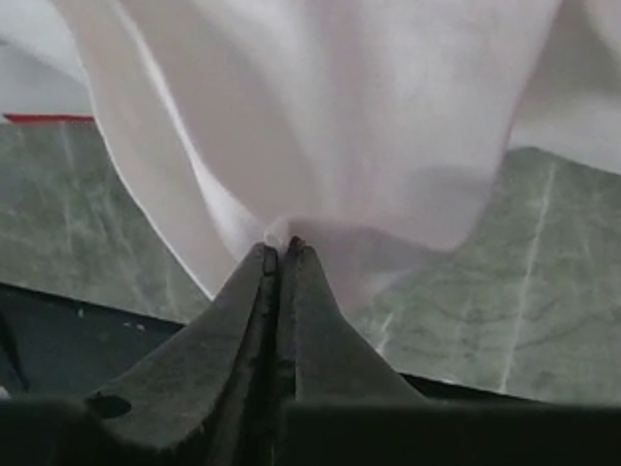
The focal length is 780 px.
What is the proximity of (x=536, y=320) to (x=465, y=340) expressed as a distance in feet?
0.10

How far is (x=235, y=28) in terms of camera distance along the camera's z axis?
188 millimetres

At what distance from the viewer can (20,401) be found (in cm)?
3.5

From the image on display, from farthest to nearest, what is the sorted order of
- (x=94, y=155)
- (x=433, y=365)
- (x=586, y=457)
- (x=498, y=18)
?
(x=94, y=155) > (x=433, y=365) > (x=498, y=18) > (x=586, y=457)

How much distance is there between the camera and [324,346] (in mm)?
94

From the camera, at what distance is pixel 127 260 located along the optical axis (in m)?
0.36

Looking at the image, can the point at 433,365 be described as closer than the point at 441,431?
No

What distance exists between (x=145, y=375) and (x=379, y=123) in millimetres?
99

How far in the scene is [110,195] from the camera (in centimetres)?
34.2

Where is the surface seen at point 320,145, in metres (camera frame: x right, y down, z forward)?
(0.002, -0.020, 0.174)

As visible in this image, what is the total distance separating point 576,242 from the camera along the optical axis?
20.8 cm

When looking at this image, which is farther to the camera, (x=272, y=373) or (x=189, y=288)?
(x=189, y=288)

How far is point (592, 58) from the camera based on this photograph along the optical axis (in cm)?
15.7

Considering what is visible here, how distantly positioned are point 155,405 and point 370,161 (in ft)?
0.34

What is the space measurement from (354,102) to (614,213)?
74 millimetres

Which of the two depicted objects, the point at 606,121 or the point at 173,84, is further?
the point at 173,84

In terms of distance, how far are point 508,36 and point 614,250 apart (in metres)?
0.07

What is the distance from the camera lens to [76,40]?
20.9cm

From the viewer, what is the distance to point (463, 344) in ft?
0.84

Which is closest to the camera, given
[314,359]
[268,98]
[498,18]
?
[314,359]

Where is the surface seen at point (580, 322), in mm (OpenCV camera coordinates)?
(76, 25, 222)

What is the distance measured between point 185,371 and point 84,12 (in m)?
0.15

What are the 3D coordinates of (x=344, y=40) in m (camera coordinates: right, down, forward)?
(0.008, -0.044, 0.174)
